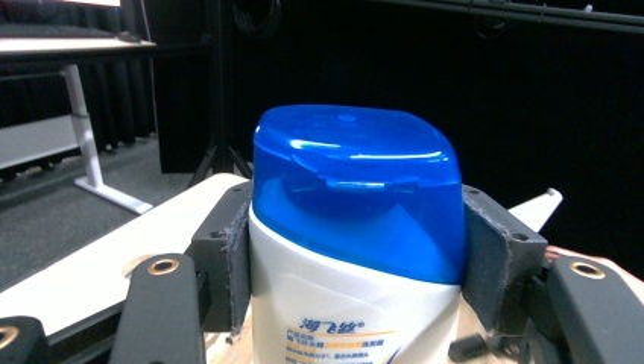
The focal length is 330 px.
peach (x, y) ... no peach in view
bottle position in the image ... (342, 319)
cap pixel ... (357, 188)
